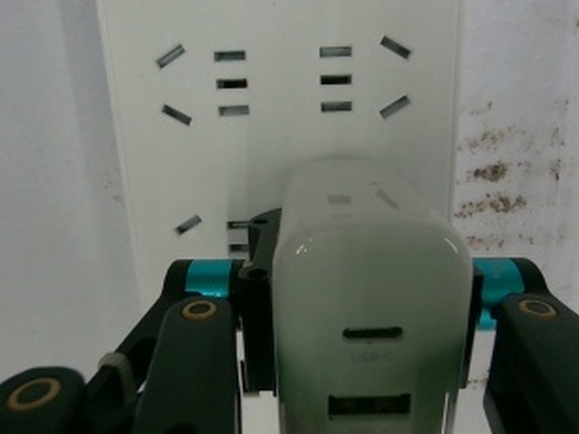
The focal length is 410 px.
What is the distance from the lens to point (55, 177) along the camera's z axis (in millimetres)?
137

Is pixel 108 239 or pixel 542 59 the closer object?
pixel 542 59

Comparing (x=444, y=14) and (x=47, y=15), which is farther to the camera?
(x=47, y=15)

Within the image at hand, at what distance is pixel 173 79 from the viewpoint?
100mm

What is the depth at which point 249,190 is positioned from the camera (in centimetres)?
10.6

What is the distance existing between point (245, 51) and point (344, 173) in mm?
43

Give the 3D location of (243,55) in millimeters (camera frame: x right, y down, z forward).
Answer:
(-11, -39, 98)

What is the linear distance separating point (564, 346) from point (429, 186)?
52mm

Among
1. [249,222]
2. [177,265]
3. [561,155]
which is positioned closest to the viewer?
[177,265]

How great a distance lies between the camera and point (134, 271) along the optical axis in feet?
0.473

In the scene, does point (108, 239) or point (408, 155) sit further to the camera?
point (108, 239)

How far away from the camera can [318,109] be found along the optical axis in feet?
0.330

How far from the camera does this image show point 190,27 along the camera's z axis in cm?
9.7

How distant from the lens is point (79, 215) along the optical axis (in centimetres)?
14.0

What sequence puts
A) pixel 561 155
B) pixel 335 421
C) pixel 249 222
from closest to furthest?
1. pixel 335 421
2. pixel 249 222
3. pixel 561 155

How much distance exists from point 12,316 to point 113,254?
0.155ft

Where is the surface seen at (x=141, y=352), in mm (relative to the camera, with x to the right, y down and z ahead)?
(-26, 24, 72)

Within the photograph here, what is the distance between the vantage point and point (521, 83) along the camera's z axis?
123mm

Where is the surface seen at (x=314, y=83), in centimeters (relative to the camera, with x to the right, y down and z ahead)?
(0.6, -3.2, 9.9)

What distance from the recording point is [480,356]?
142mm

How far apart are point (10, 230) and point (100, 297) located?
3.8 centimetres

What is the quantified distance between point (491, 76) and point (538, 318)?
8.5 cm

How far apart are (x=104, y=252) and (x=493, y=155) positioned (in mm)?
134
